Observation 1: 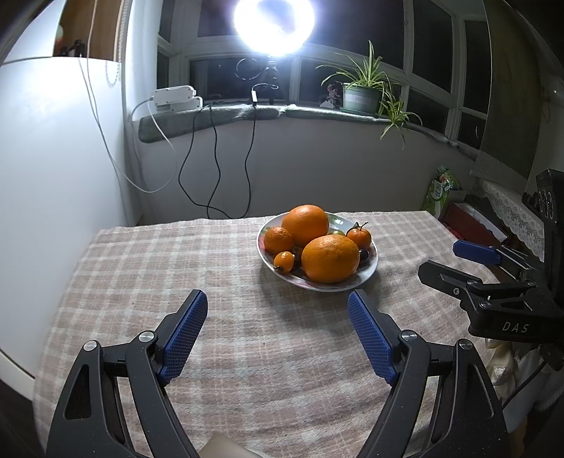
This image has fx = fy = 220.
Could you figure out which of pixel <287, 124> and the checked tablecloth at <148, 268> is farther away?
pixel <287, 124>
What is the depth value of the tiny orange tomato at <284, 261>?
10.1 inches
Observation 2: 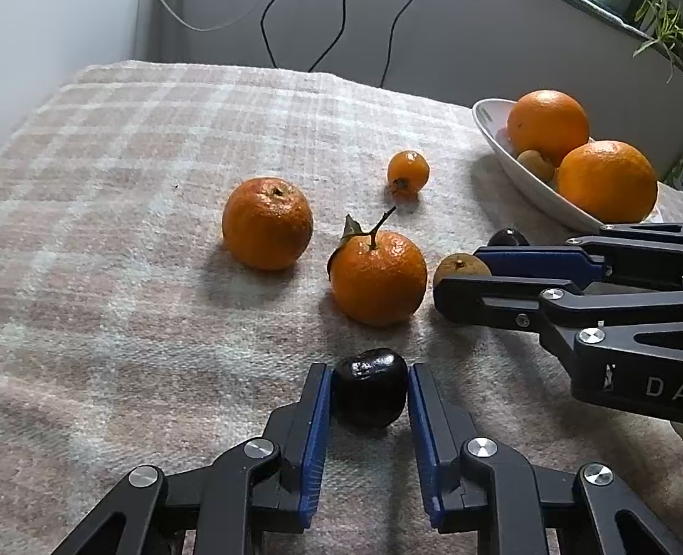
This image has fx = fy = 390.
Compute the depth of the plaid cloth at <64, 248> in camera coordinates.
5.6 inches
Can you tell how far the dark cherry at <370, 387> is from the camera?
4.4 inches
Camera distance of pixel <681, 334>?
2.5 inches
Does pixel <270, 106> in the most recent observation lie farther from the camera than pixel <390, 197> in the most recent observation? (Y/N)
Y
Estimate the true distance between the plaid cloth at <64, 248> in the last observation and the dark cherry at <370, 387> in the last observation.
5.7 inches
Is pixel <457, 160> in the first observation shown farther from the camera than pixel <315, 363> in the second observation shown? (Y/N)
Y
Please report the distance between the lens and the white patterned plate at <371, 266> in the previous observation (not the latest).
10.9 inches
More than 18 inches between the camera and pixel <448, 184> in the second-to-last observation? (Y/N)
Y
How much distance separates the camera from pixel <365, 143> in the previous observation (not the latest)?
25.6 inches
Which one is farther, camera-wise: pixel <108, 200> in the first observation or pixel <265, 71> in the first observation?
pixel <265, 71> in the first observation
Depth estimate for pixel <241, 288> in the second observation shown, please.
5.9 inches
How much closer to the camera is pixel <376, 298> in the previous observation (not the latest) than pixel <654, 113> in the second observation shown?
13.2 inches
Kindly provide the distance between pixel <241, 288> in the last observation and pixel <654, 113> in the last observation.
37.1 inches
